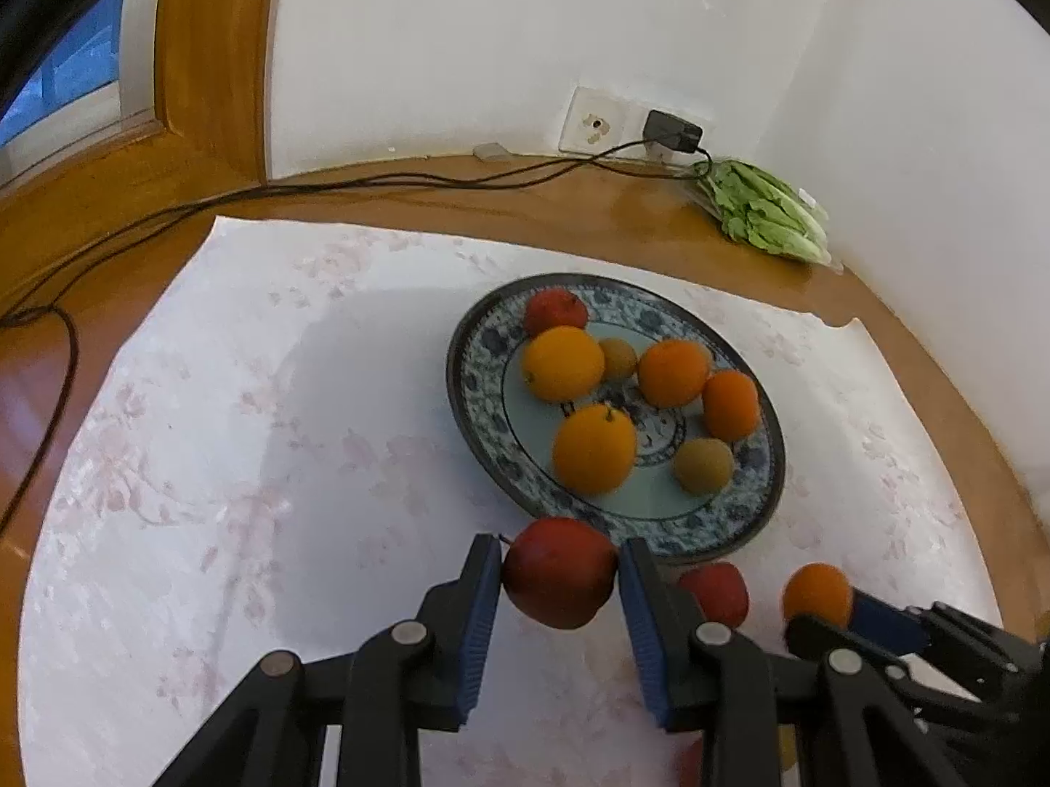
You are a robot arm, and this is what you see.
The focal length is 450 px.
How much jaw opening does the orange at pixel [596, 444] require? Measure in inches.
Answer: 1.2 inches
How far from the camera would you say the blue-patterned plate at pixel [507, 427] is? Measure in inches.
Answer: 7.4 inches
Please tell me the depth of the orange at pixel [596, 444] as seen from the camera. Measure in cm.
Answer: 16.3 centimeters
